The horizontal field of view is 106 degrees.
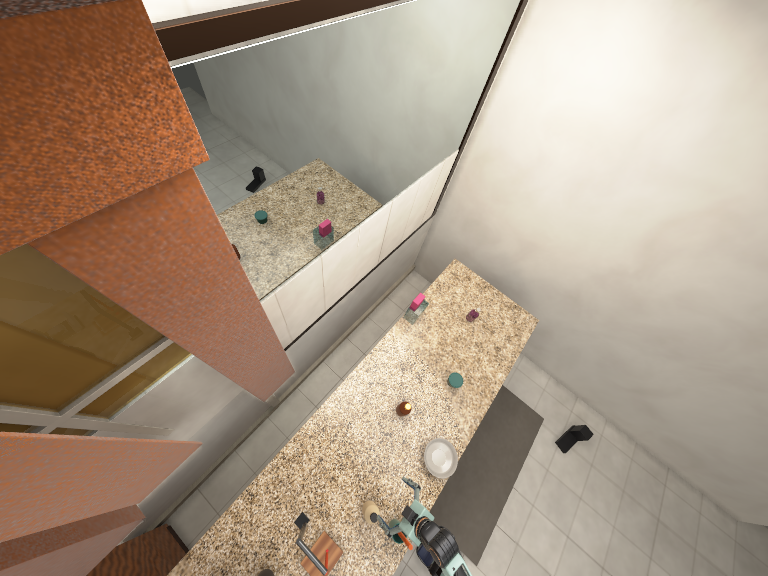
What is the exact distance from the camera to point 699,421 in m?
2.068

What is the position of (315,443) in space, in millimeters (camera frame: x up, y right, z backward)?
(-794, -350, -1466)

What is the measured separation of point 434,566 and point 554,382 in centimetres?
191.8

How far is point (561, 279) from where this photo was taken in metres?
2.062

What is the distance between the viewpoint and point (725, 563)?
2.272m

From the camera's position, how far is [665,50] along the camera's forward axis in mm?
1124

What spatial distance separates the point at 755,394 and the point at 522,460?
1.494 m

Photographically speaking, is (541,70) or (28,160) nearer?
(28,160)

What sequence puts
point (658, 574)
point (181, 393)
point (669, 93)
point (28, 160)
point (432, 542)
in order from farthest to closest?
point (658, 574) > point (669, 93) > point (181, 393) > point (432, 542) > point (28, 160)

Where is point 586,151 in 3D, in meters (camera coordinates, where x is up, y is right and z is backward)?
(0.709, 1.052, -1.492)

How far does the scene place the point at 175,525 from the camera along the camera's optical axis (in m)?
1.896

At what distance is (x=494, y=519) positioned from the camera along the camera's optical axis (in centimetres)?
216.5

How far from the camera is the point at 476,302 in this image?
2029 mm

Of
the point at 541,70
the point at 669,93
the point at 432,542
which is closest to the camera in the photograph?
the point at 432,542

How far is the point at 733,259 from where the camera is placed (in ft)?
4.550

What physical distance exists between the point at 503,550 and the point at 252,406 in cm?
208.7

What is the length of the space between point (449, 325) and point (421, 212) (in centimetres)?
80.2

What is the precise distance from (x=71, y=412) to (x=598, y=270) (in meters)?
2.473

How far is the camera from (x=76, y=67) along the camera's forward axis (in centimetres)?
25.6

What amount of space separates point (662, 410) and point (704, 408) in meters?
0.270

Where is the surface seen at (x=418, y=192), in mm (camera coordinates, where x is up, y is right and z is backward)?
(563, 203, -1693)

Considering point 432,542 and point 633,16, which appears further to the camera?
point 633,16
